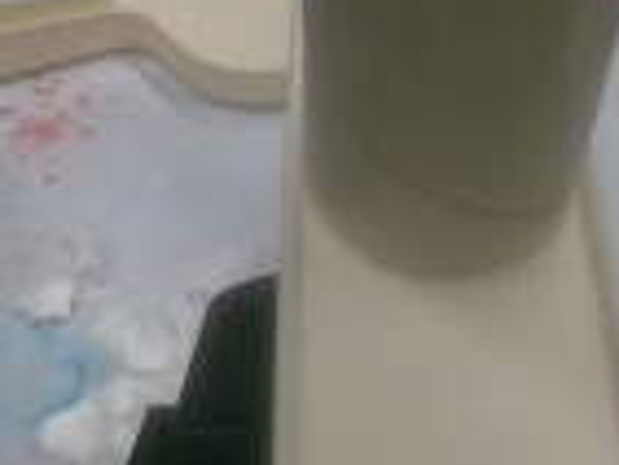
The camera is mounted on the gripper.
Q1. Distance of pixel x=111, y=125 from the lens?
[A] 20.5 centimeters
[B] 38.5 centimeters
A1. B

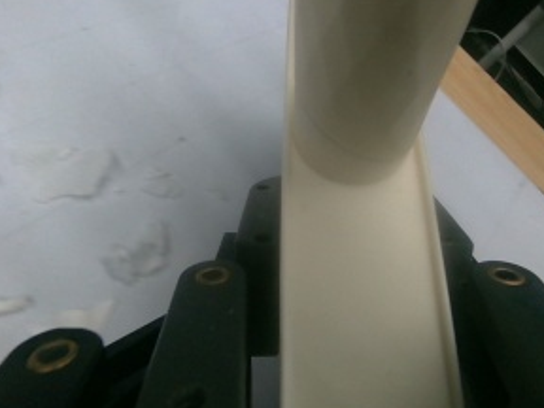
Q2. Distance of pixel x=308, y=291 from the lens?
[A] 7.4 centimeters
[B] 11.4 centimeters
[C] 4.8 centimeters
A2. A

